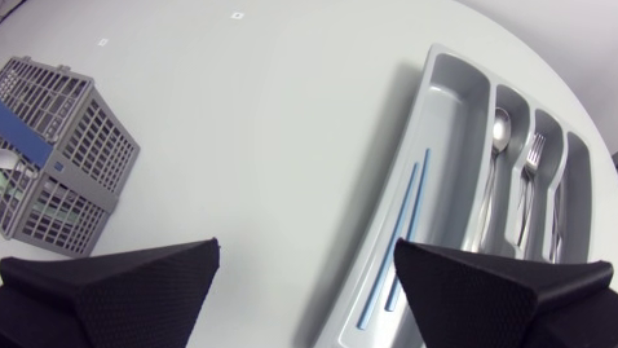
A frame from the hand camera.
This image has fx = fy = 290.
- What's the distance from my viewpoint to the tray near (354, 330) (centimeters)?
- 23.2 centimeters
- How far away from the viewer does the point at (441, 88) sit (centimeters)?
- 34.6 centimeters
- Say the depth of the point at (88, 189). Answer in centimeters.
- 20.8 centimeters
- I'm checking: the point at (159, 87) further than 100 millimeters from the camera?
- yes
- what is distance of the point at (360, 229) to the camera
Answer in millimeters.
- 273 millimeters
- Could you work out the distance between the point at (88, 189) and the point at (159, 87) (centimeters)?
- 17.2 centimeters
